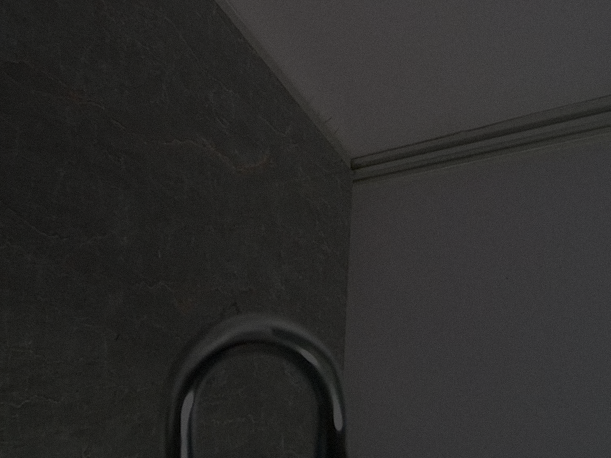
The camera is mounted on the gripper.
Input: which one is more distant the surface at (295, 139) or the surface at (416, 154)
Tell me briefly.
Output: The surface at (416, 154), I'd say.
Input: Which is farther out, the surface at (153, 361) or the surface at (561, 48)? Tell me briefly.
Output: The surface at (561, 48) sits farther back.
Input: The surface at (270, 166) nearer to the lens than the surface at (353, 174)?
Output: Yes
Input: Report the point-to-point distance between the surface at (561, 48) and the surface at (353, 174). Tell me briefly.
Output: I get 0.319 metres.
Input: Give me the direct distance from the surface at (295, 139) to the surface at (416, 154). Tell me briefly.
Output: ~0.229 metres
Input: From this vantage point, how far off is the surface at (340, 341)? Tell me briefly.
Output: It's about 0.713 metres away.
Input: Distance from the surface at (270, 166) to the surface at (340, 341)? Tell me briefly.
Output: Best guess: 0.237 metres.
